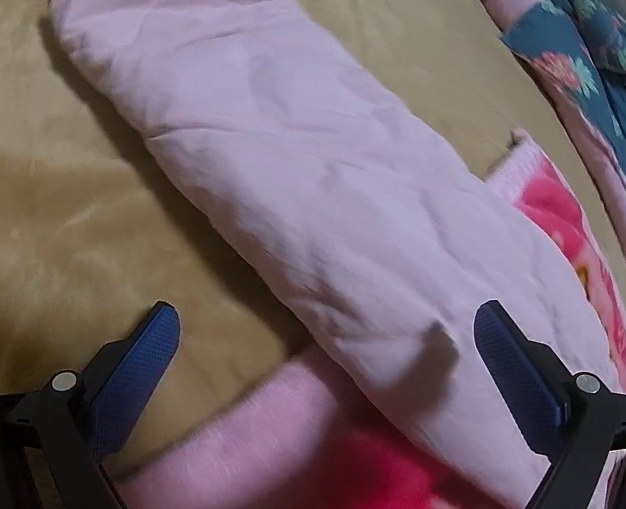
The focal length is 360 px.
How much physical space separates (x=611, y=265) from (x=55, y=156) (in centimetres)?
93.0

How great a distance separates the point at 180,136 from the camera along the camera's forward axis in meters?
0.112

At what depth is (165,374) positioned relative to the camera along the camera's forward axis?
0.367ft

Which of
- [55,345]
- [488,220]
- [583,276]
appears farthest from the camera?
[583,276]

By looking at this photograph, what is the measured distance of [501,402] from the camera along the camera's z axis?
4.96 inches

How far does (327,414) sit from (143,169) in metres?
0.118

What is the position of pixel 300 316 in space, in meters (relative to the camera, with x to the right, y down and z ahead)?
(-0.004, 0.022, 0.127)

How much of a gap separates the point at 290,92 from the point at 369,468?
6.32 inches

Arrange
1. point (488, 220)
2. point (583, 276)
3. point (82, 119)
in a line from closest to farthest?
point (82, 119)
point (488, 220)
point (583, 276)

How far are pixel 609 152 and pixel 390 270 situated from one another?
3.442 feet

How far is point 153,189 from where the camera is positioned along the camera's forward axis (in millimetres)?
131

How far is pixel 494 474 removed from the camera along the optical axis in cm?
12.0

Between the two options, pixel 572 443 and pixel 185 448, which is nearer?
pixel 572 443

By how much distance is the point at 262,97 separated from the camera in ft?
0.450

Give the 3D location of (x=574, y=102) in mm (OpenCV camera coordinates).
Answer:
(724, -395, 743)

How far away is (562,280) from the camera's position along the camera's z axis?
205mm

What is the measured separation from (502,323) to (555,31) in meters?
1.148

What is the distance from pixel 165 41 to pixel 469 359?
18.1 cm

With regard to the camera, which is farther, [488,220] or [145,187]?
[488,220]

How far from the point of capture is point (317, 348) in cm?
14.0

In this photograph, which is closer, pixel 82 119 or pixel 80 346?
pixel 80 346

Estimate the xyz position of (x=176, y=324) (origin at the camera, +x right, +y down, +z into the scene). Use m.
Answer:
(-0.045, 0.024, 0.113)

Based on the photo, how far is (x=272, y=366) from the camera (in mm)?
131
